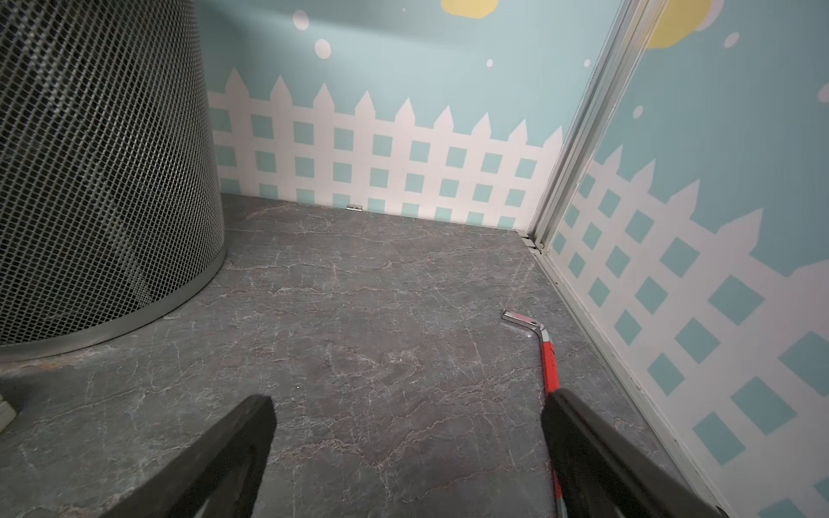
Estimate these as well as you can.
the hex key @ [545, 349] horizontal side vs hand	right
